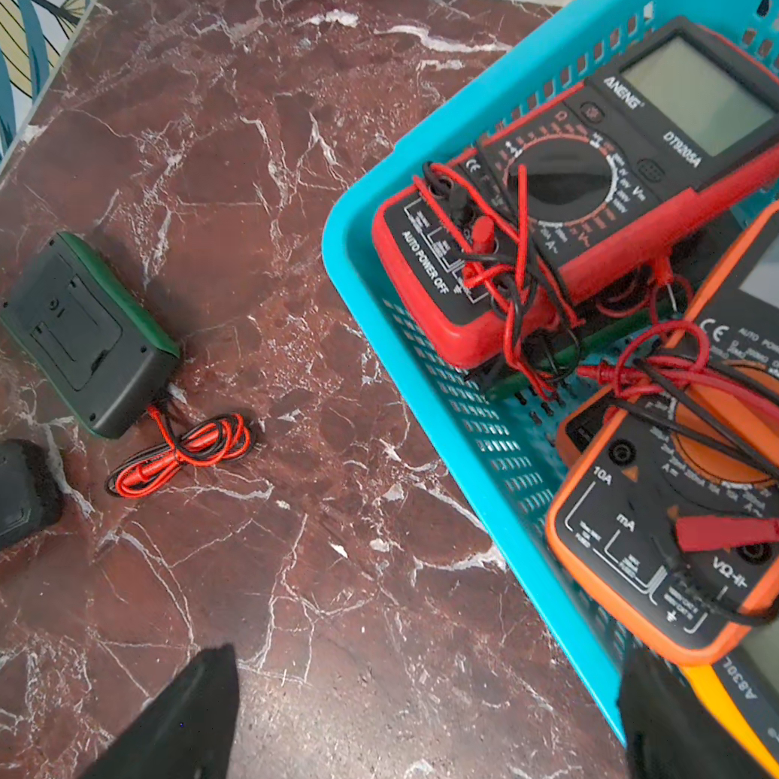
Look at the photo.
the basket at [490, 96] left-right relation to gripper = Right.
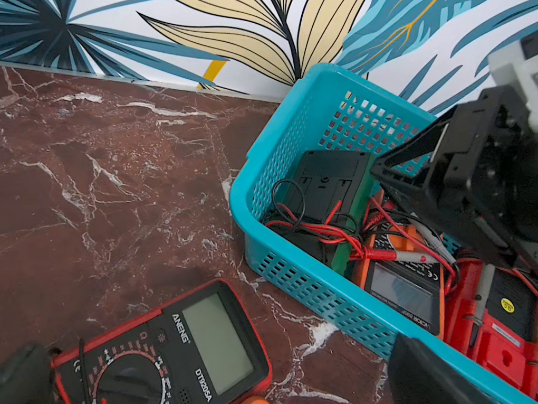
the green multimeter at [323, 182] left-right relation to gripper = Right.
